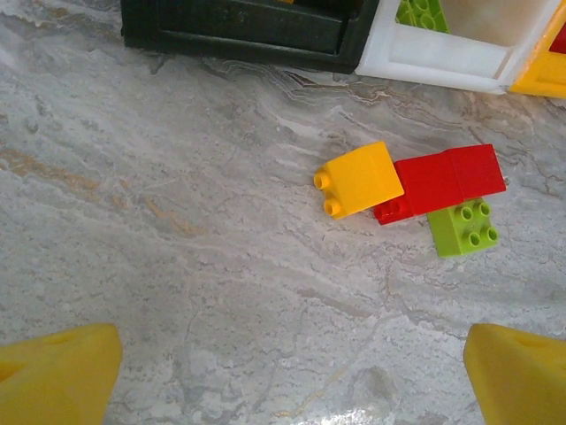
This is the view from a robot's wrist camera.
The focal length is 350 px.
Suppose the image were accidentally flipped horizontally. Would the yellow brick @ (358,180) then show up to the left or right of the lime green brick @ (463,227)?

Right

Someone told to hand over the right one of the yellow brick @ (358,180) and the lime green brick @ (463,227), as seen in this photo, gives the yellow brick @ (358,180). Was that wrong?

Yes

Does the right half of the photo contain less or more of the red brick @ (439,181) than the left half?

More

